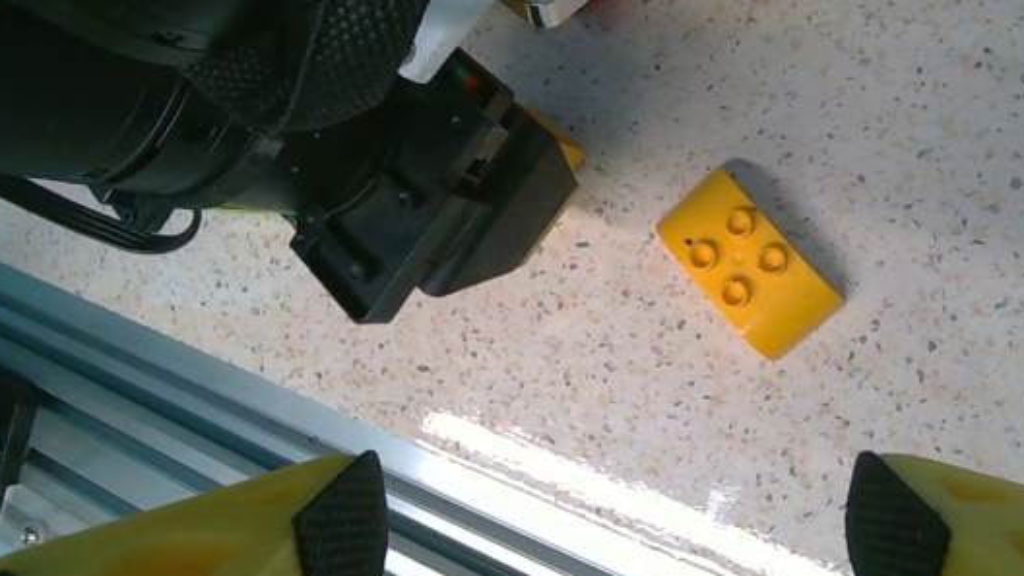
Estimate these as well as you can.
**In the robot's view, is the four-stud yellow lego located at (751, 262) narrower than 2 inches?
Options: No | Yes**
Yes

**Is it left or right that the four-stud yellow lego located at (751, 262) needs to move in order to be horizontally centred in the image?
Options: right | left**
left

